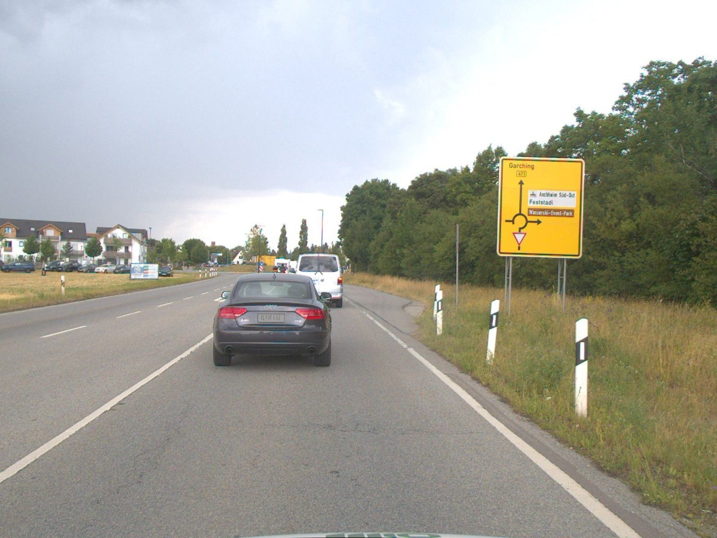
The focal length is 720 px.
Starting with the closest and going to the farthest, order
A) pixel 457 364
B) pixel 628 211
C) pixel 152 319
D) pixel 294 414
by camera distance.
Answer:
pixel 294 414
pixel 457 364
pixel 152 319
pixel 628 211

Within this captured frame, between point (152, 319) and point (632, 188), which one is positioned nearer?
point (152, 319)

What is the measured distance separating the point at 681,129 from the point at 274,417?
92.1 feet

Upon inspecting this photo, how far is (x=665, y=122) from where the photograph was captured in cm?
3021

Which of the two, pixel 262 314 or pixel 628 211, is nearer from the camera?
pixel 262 314

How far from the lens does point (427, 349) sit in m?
14.1

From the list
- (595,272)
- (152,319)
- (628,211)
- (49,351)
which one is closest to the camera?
(49,351)

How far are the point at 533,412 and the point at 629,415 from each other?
1202mm

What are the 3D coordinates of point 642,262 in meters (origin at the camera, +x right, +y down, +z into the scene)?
(10.26, -0.24, 26.38)

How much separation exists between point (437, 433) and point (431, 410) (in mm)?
1056

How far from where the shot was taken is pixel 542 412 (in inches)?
308

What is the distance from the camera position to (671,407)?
855cm

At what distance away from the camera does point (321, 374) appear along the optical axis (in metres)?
10.6

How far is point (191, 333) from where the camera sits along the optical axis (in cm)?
1625

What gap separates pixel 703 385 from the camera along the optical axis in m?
9.95

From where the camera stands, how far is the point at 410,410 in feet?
26.3

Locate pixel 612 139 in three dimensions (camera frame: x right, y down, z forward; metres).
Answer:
(17.85, -8.69, 51.16)

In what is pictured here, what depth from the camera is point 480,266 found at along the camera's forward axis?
4804cm

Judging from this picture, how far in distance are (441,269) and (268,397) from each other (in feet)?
155

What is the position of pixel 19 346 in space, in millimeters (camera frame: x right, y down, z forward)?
(-6414, 1406, 13578)

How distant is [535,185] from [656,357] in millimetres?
11020

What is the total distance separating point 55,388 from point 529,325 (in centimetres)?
1344

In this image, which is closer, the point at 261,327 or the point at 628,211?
the point at 261,327
